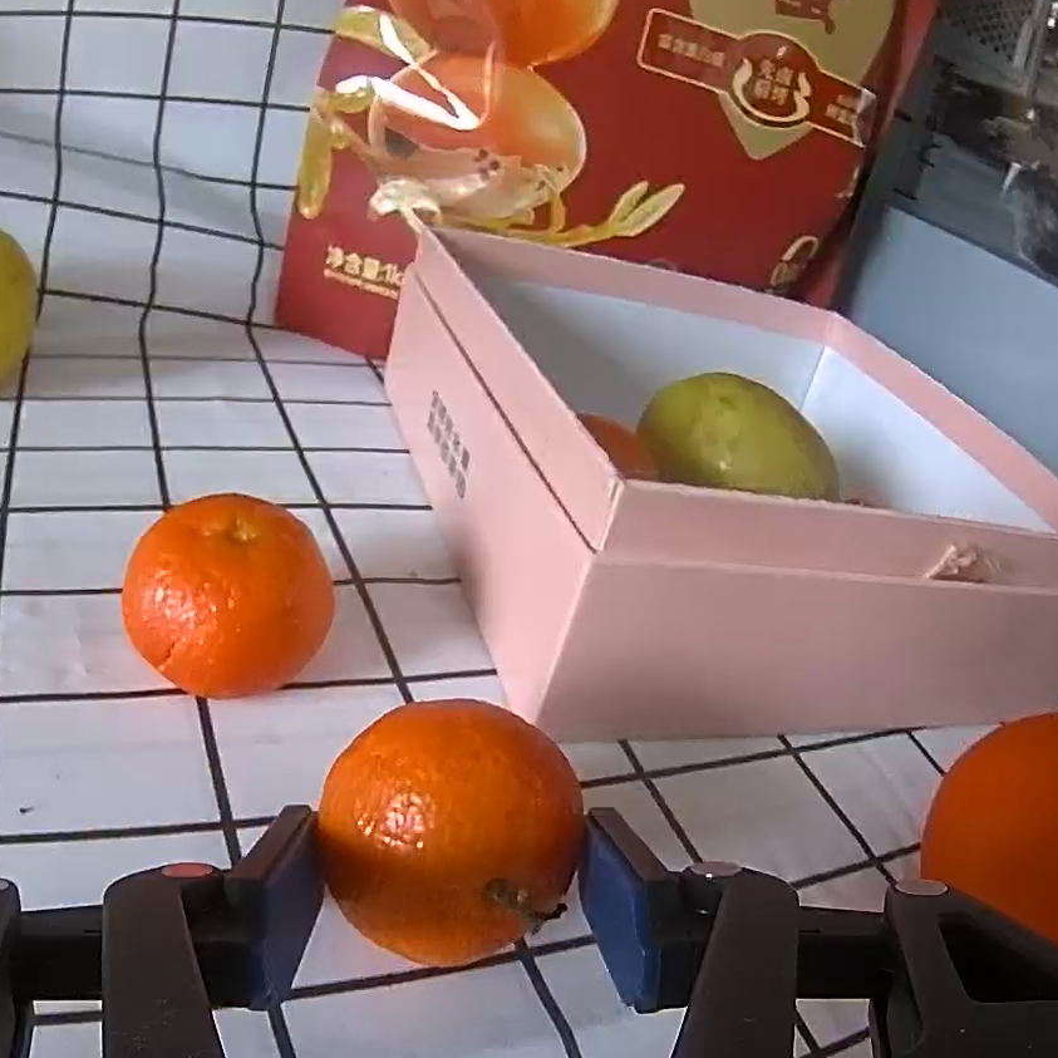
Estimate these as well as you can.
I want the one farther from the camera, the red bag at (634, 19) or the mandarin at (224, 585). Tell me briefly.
The red bag, by depth.
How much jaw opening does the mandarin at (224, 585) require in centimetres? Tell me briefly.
About 4.5 cm.
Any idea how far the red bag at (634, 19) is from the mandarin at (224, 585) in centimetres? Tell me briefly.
27.9 cm or so.
